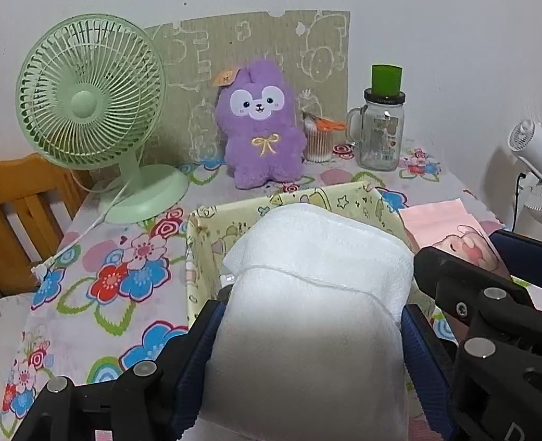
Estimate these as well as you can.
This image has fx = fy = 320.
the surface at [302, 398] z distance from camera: 3.2 inches.
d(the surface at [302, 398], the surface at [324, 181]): 18.6 inches.
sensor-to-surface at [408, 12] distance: 19.7 inches.
